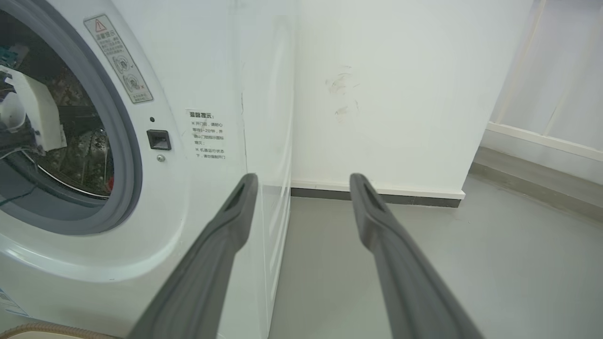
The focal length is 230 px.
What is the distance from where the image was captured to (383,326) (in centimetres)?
52.2

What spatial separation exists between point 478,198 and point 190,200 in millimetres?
1205

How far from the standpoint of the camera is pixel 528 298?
60.4cm

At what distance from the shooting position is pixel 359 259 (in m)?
0.716

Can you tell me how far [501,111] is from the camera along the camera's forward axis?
1.239 metres

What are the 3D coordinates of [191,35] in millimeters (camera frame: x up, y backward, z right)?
(105, -183, -87)

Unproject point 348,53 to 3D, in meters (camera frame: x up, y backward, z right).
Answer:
(0.358, -0.736, 0.152)

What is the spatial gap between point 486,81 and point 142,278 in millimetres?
1034

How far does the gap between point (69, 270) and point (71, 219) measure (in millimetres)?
110

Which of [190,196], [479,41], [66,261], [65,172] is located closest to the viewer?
[190,196]

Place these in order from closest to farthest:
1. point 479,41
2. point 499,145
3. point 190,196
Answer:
point 190,196 → point 479,41 → point 499,145

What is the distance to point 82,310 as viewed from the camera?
1.367 feet

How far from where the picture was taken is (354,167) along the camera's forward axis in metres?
0.907

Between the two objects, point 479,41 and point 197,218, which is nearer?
point 197,218

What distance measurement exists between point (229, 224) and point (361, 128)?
81.3 centimetres

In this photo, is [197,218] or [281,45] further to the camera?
[281,45]

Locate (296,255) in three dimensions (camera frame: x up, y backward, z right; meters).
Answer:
(-0.276, -0.723, -0.013)

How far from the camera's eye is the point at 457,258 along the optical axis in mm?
728

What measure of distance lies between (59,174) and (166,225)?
12.32 inches

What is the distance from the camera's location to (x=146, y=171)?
27.4cm

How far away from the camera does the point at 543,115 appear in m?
1.135

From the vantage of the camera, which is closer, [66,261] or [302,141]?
[66,261]

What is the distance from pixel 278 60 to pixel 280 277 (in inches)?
21.90
